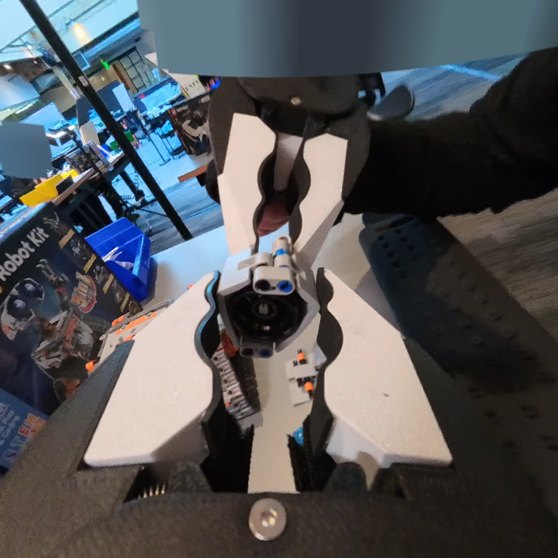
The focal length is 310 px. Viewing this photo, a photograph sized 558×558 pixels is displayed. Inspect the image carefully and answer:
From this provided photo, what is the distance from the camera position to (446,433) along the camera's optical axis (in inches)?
2.55

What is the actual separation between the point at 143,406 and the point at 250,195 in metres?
0.12

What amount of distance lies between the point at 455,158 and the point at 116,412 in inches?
14.91

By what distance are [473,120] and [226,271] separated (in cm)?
34.5

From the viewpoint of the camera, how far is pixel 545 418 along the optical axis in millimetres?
208

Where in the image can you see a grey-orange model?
[125,331]

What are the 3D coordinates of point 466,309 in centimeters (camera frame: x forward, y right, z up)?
(29.3, 17.4, -2.9)

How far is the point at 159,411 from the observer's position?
0.07 meters

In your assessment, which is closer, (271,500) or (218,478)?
(271,500)

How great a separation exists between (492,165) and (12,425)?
0.55m

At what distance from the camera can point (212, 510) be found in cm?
4.7

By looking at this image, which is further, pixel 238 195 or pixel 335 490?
pixel 238 195

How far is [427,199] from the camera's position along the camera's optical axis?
14.11 inches

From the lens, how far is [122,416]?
0.07 metres

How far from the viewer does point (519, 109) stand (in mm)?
302

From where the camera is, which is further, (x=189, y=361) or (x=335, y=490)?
(x=189, y=361)

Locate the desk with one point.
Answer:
[189,259]

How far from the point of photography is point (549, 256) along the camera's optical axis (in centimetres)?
124.5

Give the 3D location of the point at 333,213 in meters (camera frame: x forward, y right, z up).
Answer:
(0.168, 0.028, 0.034)
